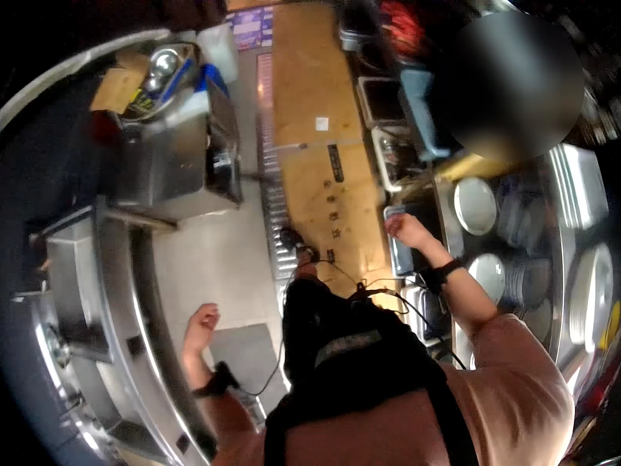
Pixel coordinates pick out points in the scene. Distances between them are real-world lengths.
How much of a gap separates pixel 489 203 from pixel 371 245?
70.8cm

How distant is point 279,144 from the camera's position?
1.50 m

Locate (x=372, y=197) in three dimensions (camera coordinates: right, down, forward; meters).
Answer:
(0.377, -0.217, 1.418)

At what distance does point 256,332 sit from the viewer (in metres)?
1.36

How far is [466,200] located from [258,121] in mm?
1541

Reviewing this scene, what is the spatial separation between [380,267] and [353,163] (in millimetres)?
671

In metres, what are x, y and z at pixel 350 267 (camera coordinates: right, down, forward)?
(0.225, 0.196, 1.339)

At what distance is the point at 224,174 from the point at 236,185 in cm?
10.1

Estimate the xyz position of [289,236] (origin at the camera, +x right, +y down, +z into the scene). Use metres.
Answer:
(-0.123, 0.021, 1.421)

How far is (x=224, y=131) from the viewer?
4.295 feet

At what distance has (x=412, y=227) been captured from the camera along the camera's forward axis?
1.556ft

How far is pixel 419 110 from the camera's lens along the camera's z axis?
71.1cm

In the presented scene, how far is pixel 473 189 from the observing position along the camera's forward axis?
781 millimetres

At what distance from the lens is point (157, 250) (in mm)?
1298

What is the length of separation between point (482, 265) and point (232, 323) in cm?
133.0

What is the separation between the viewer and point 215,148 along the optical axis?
1.29 m

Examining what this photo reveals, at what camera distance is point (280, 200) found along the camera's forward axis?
4.768 ft
